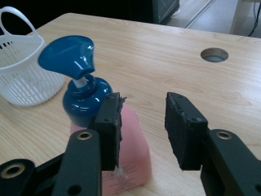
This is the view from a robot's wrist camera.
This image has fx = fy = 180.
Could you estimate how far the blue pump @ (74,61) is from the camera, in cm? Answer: 9.8
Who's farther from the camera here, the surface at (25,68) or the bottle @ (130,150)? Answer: surface at (25,68)
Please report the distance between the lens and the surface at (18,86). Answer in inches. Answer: 10.8
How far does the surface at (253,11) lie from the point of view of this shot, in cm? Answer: 168.9
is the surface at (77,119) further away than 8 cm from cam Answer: yes
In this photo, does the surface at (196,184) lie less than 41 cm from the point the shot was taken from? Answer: yes
